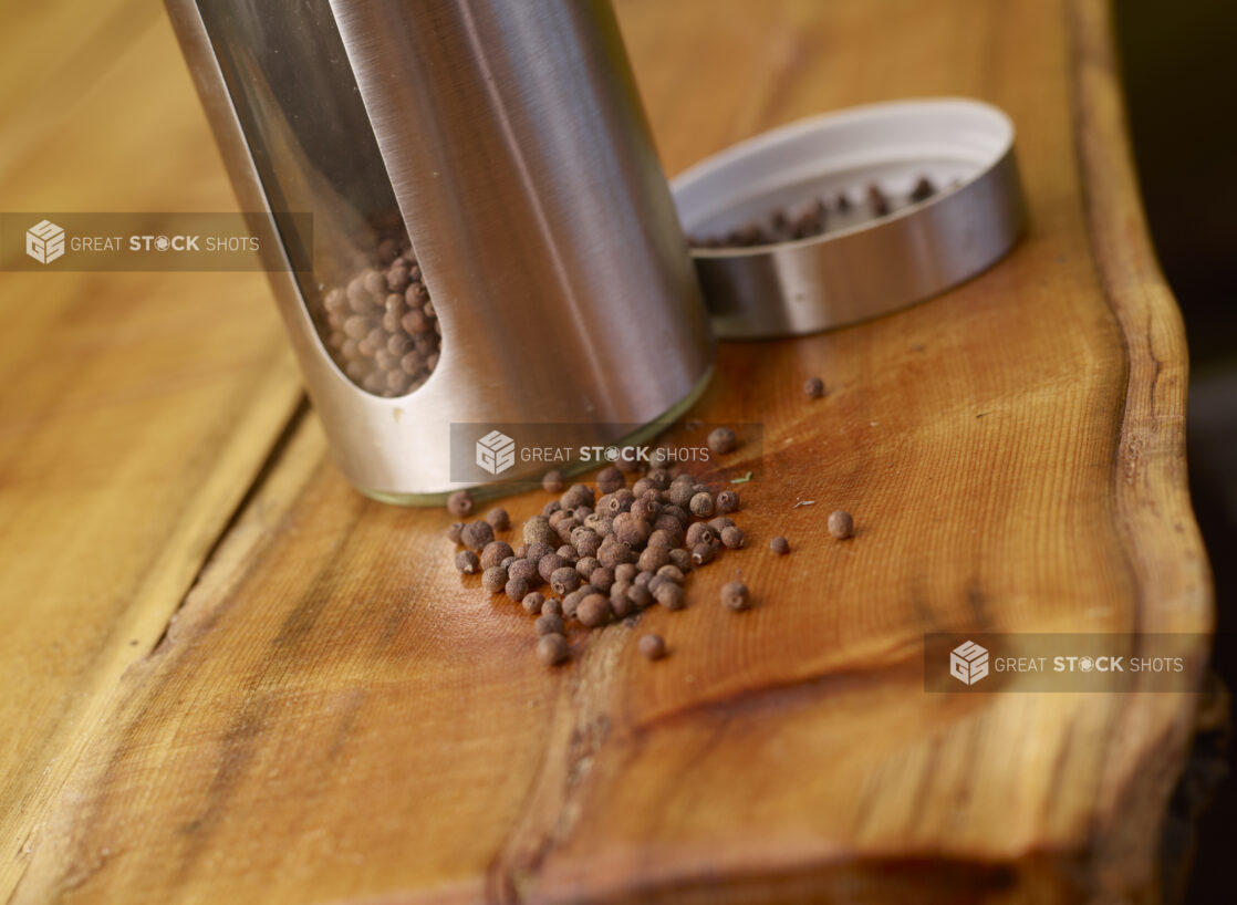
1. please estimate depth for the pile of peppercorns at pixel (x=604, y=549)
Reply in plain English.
The estimated depth of the pile of peppercorns at pixel (x=604, y=549) from the camera is 30.5 cm.
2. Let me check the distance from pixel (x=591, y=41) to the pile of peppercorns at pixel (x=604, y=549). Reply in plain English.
As the crow flies, pixel (x=591, y=41) to the pile of peppercorns at pixel (x=604, y=549) is 9.1 cm.
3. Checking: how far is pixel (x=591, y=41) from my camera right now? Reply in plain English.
The distance from the camera to pixel (x=591, y=41) is 31.9 cm.
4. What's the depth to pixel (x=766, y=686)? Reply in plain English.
The camera's distance to pixel (x=766, y=686) comes out to 26.8 cm.
